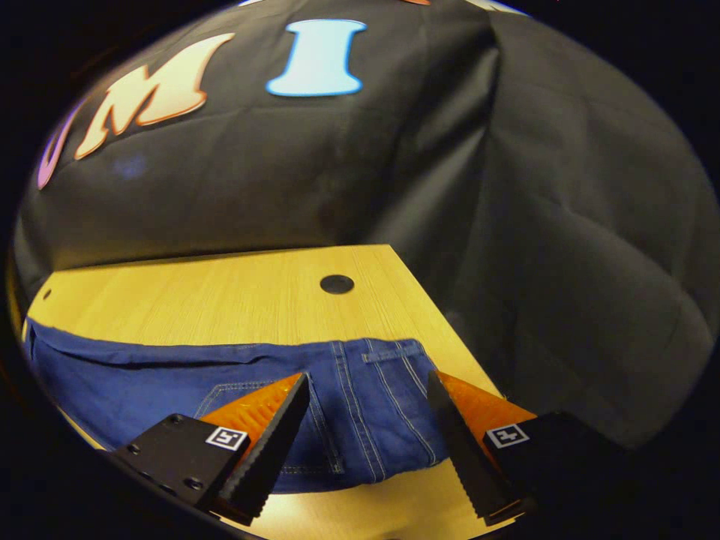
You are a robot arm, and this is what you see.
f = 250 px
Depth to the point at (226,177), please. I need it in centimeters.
approx. 31.7 centimeters
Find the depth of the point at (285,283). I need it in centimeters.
approx. 39.3 centimeters
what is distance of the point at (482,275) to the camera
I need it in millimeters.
approx. 610 millimeters
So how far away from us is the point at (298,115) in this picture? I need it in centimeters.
approx. 28.6 centimeters
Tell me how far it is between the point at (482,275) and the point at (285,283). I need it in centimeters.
approx. 52.1 centimeters
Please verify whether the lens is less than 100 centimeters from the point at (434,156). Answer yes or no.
yes
